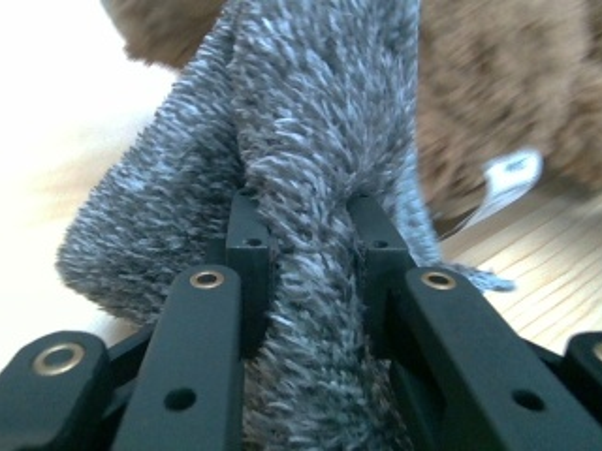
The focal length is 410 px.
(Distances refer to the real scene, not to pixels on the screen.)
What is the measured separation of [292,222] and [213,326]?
3.2 centimetres

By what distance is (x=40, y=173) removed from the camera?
18.9 cm

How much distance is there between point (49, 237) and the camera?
172mm

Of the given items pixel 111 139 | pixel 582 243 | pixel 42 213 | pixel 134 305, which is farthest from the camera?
pixel 582 243

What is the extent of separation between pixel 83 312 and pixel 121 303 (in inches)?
2.19

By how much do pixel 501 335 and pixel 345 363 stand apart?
29mm

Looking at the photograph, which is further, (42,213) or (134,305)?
(42,213)

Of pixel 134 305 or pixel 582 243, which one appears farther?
pixel 582 243

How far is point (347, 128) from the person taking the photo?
94 millimetres

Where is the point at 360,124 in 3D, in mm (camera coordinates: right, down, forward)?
(14, -23, 96)

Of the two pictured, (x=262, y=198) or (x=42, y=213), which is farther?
(x=42, y=213)

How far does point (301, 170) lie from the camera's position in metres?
0.089

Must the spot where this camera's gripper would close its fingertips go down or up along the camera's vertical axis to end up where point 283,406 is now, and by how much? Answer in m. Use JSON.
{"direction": "down", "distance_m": 0.040}

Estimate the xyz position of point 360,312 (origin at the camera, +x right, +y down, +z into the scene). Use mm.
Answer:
(12, 18, 84)

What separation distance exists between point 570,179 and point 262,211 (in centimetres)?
25.1

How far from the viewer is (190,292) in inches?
2.78

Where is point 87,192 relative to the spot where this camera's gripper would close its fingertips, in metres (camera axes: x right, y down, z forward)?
(-0.100, -0.011, 0.081)

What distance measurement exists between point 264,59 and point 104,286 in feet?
0.243

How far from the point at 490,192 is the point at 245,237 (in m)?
0.135

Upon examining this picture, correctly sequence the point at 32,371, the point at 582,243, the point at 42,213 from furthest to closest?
the point at 582,243, the point at 42,213, the point at 32,371

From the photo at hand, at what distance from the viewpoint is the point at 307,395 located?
0.078 meters

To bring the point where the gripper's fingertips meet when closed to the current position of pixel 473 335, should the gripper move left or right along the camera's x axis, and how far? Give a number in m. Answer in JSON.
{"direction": "right", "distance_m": 0.028}

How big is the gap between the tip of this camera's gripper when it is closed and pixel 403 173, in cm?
3.3

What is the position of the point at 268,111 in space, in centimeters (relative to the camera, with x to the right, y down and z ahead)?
(-0.8, -2.6, 9.2)

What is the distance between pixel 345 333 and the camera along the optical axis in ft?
0.266

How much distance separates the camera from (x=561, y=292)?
0.212m

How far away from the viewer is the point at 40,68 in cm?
22.8
